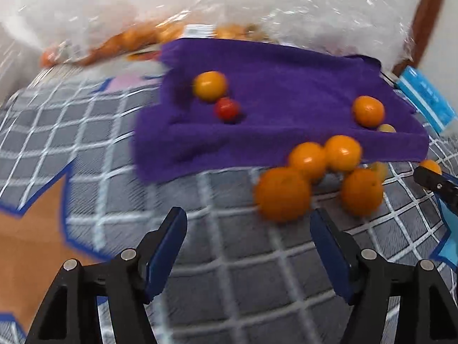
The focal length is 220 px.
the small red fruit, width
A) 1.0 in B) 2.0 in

A

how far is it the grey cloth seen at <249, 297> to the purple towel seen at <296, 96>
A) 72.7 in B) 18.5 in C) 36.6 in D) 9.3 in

D

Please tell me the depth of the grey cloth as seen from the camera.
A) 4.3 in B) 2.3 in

A

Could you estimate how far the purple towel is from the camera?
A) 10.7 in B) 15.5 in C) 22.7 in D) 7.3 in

A

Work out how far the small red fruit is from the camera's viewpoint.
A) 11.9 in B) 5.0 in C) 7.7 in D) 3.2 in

C

